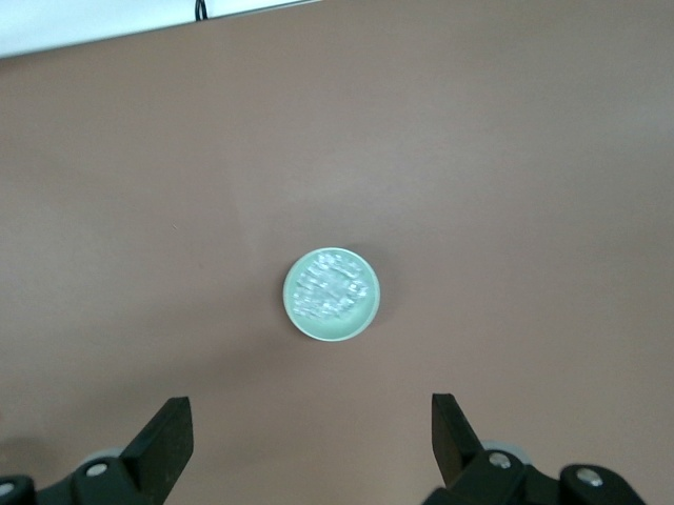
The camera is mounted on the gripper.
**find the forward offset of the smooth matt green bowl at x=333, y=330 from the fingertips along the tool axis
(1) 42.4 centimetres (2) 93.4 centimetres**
(1)

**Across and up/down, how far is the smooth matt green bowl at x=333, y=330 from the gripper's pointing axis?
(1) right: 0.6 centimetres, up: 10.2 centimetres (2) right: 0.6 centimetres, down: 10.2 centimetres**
(2)

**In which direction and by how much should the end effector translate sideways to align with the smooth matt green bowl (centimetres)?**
Right: 0.6 centimetres.

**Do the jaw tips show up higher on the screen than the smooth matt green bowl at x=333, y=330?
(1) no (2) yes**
(1)

